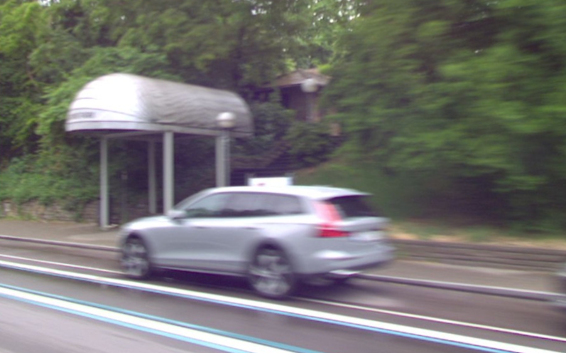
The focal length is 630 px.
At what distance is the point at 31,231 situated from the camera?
821 inches

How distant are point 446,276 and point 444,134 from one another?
2.48 m

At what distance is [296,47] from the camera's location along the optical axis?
23.9 meters

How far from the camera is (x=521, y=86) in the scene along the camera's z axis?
1057cm

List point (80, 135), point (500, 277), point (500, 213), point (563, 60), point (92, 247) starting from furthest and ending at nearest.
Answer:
point (80, 135) > point (92, 247) > point (500, 213) > point (563, 60) > point (500, 277)

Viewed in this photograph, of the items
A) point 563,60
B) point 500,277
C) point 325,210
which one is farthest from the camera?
point 563,60

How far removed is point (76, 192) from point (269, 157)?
7793 mm

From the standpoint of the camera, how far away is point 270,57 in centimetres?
2447

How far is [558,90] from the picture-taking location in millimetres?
10659

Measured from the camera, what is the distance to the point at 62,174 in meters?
26.5

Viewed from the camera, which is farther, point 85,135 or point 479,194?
point 85,135

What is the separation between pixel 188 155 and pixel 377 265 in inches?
650

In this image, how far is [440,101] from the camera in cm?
1212

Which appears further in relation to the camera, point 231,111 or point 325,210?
point 231,111

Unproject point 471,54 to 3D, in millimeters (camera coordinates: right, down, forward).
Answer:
(3769, -2376, 12745)

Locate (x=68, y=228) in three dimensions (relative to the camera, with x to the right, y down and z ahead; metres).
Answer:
(-7.53, 1.78, 21.69)

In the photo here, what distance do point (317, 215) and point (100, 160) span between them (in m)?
13.9

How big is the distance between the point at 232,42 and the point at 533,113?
589 inches

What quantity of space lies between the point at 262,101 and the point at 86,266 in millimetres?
18587

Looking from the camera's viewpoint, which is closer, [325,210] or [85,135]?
[325,210]

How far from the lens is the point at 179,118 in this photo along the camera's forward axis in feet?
57.8

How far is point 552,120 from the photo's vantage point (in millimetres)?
10205

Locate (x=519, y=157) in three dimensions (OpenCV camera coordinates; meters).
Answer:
(3.97, -0.31, 10.74)
